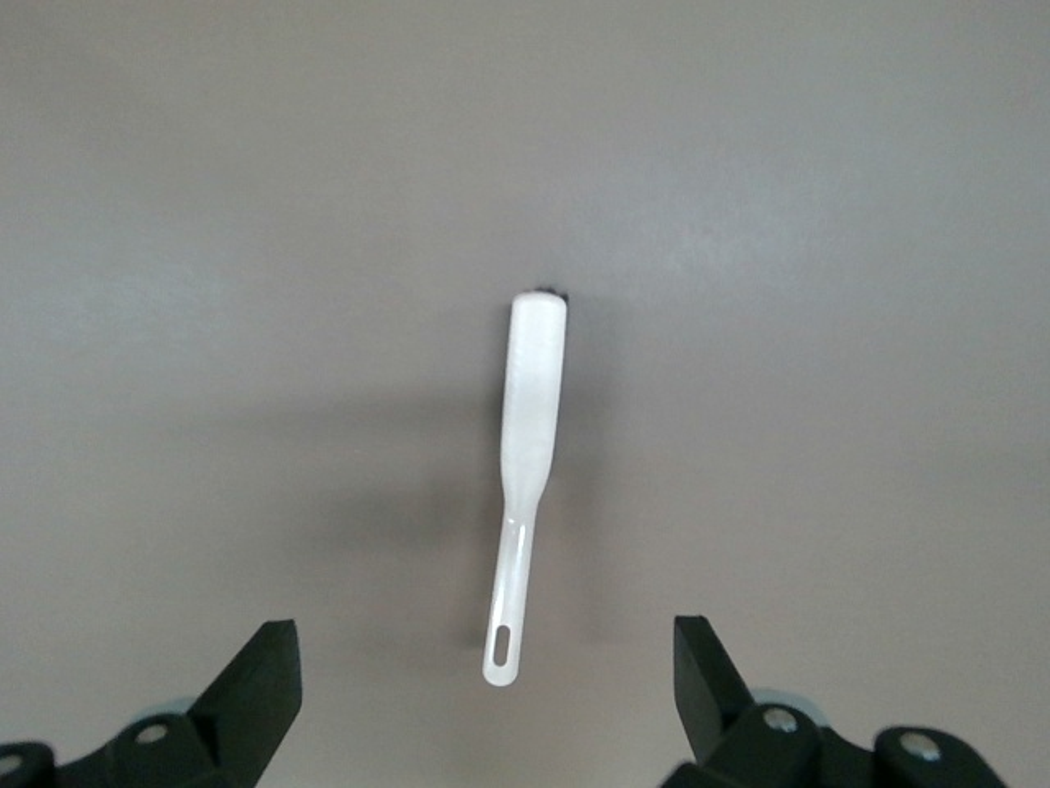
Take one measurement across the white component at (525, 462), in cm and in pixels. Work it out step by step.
True size ~ 27.7 cm
Edges: (505, 684), (541, 292)
Apparent size = sqrt((541 - 505)**2 + (684 - 292)**2) = 394 px
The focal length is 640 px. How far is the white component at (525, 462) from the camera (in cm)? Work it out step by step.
Depth = focal length * true size / apparent size = 640 * 27.7 / 394 = 45.0 cm
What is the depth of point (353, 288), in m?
0.501
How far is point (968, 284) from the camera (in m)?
0.459
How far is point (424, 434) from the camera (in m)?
0.513
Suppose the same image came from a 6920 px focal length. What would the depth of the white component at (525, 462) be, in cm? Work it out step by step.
Depth = focal length * true size / apparent size = 6920 * 27.7 / 394 = 486.5 cm
